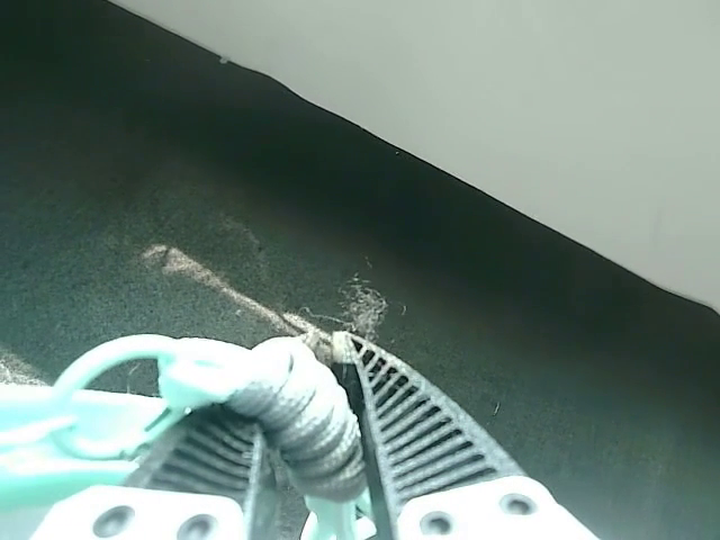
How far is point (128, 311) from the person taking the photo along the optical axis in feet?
0.93

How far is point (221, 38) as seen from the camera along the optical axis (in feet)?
1.09

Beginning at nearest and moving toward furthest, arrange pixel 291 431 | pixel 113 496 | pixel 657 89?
pixel 113 496 < pixel 291 431 < pixel 657 89

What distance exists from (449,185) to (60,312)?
24.2 centimetres

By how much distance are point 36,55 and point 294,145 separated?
17.6 centimetres

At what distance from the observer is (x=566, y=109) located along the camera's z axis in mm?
284

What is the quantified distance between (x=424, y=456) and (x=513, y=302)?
0.777ft

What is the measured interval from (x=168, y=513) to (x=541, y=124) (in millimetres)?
282

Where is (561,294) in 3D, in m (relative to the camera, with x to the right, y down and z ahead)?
(0.119, 0.015, 0.321)

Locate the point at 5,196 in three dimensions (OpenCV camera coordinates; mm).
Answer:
(-214, -43, 295)

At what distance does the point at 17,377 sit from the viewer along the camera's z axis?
0.26 m

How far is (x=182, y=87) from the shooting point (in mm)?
332

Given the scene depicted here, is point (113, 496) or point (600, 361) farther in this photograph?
point (600, 361)

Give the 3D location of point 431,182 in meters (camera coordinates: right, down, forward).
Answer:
(0.038, -0.058, 0.335)

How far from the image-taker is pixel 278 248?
1.006 feet

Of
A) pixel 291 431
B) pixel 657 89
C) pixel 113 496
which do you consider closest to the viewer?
pixel 113 496

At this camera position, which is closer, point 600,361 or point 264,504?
point 264,504

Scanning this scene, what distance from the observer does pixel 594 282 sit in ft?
1.07

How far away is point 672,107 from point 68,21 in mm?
374

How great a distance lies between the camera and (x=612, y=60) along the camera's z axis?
10.19 inches

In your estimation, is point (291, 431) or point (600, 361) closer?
point (291, 431)

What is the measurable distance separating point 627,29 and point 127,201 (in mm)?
285

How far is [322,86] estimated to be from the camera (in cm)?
33.2
